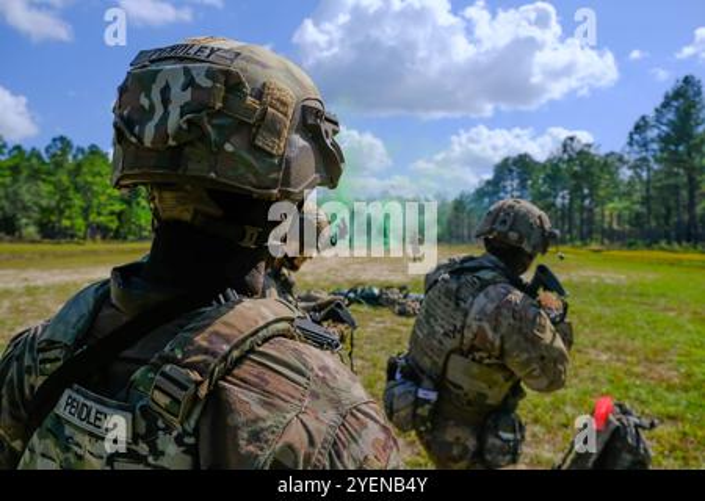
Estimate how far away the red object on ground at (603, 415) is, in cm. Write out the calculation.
Endpoints: (607, 396), (598, 431)
Physical size ≈ 22.1 cm
Size in the image = √((607 - 598)² + (431 - 396)²) = 36 px
Focal length ≈ 600 px
Distance = focal length · physical size / size in the image = 600 · 22.1 / 36 = 368.3 cm
